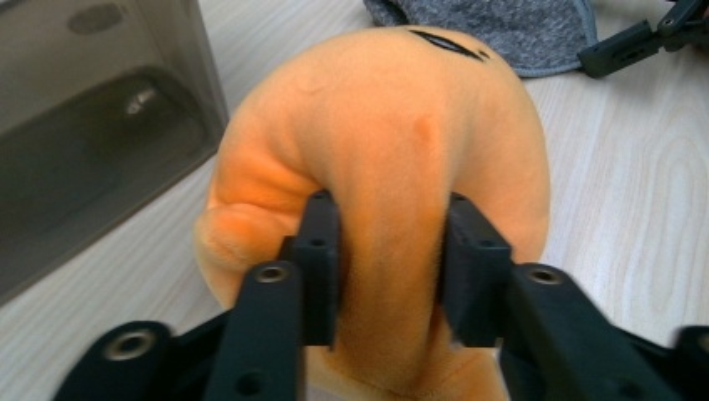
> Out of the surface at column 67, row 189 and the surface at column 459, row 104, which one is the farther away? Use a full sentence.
Measured from the camera, the farther of the surface at column 67, row 189 and the surface at column 459, row 104 is the surface at column 67, row 189.
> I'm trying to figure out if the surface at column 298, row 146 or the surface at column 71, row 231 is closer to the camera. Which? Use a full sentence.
Of the two, the surface at column 298, row 146 and the surface at column 71, row 231, the one nearest the camera is the surface at column 298, row 146.
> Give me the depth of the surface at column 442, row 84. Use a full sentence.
The camera is separated from the surface at column 442, row 84 by 3.6 inches.
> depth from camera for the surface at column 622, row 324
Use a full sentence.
From where the picture was taken, the surface at column 622, row 324 is about 6.6 inches away.
